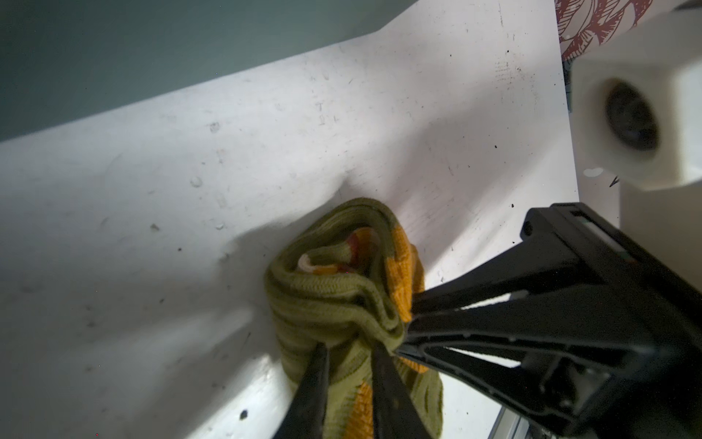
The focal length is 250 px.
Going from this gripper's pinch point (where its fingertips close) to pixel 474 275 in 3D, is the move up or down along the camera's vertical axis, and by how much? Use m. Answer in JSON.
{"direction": "up", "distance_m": 0.026}

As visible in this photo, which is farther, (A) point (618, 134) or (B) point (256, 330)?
(B) point (256, 330)

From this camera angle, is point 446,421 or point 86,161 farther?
point 446,421

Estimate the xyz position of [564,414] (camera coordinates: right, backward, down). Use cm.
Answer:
(8.2, -9.4, 7.1)

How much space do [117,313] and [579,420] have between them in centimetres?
16.5

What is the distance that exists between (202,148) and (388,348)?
9.7 cm

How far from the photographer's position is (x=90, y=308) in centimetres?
7.3

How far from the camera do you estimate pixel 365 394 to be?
0.104 metres

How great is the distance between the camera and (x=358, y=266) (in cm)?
10.7

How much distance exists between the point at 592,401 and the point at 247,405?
129 mm

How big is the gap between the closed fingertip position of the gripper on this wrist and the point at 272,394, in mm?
43

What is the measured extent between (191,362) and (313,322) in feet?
0.154

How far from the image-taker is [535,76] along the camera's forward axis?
0.321 metres

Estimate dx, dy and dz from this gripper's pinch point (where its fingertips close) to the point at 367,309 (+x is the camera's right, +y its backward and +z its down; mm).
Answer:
(8, 2, -18)

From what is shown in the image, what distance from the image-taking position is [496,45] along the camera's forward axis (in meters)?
0.250

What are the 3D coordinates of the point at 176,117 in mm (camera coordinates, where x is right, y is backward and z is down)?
(-59, -84, -31)

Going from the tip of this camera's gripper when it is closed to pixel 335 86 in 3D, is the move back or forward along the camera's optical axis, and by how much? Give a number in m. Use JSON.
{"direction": "forward", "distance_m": 0.028}

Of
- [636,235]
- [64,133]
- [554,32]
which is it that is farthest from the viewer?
[554,32]

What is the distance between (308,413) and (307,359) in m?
0.030

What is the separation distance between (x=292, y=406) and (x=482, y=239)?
206 mm

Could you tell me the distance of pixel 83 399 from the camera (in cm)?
7.3

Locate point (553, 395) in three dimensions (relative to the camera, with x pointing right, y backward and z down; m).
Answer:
(0.082, -0.099, 0.068)

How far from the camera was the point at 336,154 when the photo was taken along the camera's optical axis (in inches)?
4.82

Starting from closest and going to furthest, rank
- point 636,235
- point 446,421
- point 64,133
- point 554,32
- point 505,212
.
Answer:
1. point 64,133
2. point 636,235
3. point 446,421
4. point 505,212
5. point 554,32

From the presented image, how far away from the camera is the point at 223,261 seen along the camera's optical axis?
9.5 cm

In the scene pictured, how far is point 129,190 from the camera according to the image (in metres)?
0.077
